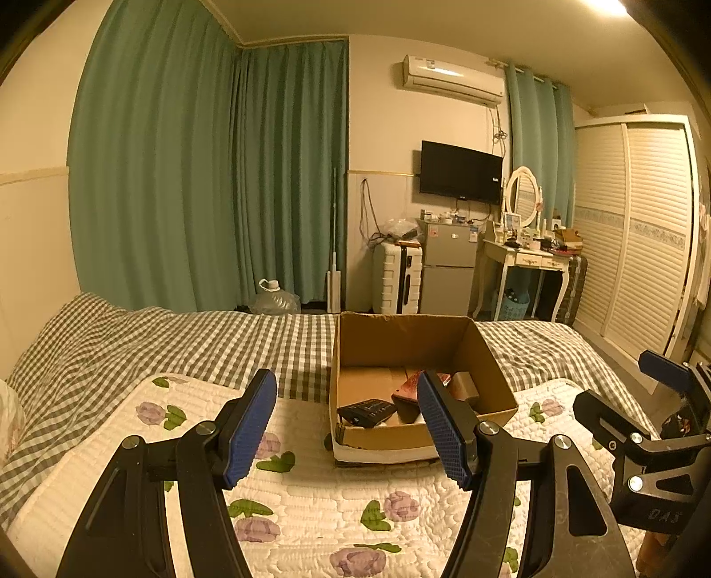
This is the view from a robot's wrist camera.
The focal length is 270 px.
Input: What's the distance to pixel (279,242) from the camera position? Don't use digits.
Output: Two hundred eighteen centimetres
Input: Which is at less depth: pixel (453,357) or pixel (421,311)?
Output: Pixel (453,357)
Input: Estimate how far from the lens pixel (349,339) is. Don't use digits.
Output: Forty-one centimetres
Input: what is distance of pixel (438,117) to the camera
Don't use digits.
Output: One hundred seventy-five centimetres
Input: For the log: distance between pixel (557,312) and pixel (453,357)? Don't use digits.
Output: Two hundred eighteen centimetres
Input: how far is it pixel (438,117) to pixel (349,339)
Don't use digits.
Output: Two hundred twenty centimetres
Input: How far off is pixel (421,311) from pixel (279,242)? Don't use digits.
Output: One hundred twenty-six centimetres
